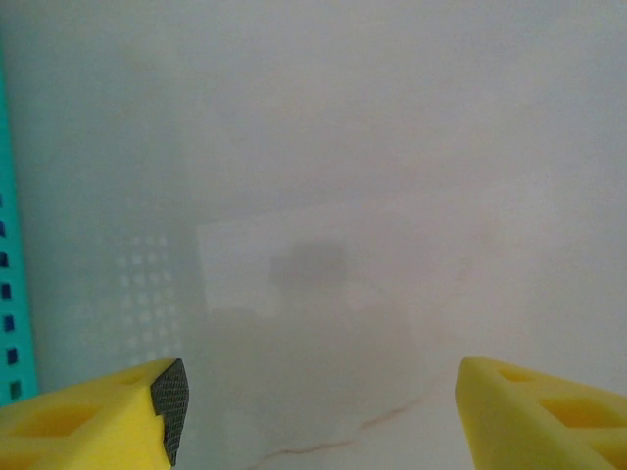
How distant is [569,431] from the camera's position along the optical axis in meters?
0.060

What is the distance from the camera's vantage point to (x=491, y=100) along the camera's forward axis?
0.509 feet

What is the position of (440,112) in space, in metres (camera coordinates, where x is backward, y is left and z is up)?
(-0.154, -0.051, 0.049)

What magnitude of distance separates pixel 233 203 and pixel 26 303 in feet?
0.283

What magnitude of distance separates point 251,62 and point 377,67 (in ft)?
0.167

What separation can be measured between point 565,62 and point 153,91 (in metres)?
0.168

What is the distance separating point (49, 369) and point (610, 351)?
0.214m

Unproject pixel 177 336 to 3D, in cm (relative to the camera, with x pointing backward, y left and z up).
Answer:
(-14.5, 5.1, -3.8)

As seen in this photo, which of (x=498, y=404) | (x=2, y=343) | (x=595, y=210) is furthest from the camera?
(x=595, y=210)

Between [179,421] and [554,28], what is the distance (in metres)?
0.197

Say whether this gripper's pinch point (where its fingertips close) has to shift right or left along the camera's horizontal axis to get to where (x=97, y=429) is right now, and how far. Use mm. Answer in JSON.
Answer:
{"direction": "left", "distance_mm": 37}

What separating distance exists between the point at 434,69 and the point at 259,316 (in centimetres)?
12.1

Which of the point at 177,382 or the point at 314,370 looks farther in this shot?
the point at 314,370

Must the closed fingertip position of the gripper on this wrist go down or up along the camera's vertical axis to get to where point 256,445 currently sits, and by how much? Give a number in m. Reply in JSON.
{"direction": "down", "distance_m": 0.043}

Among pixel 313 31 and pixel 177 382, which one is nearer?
pixel 177 382

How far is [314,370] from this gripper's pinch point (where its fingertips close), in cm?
5.4

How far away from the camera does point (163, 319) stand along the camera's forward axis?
0.145 m

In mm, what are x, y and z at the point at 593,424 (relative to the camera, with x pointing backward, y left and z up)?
(-69, -50, -34)

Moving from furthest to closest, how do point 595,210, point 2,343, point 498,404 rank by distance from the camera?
point 595,210, point 2,343, point 498,404

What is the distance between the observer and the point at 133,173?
0.491 ft

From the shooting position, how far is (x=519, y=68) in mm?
157

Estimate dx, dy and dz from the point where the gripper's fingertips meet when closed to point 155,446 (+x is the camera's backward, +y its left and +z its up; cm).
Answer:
(1.4, 3.4, -0.9)

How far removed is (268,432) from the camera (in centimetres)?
14.3

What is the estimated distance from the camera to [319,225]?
149 mm

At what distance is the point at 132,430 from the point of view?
0.070m

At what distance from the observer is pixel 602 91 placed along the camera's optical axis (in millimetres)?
156
